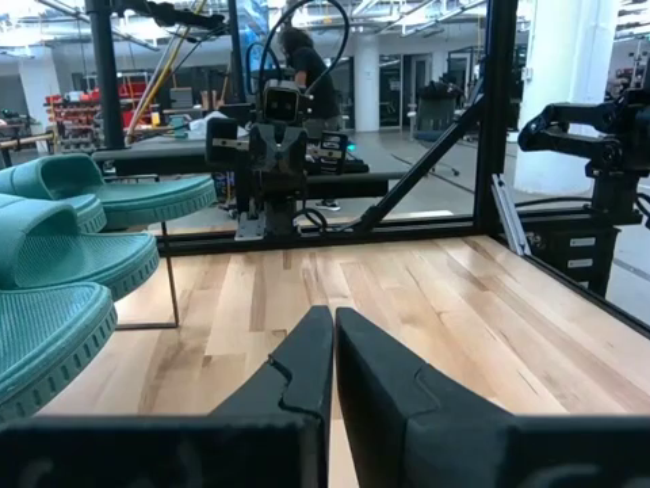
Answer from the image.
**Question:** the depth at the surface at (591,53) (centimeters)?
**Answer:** 307.7 cm

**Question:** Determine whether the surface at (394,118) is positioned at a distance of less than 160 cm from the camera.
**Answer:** no

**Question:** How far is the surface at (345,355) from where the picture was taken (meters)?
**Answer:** 0.087 m

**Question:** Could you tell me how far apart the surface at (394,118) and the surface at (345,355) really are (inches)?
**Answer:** 150.4 in

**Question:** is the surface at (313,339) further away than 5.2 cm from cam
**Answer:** yes

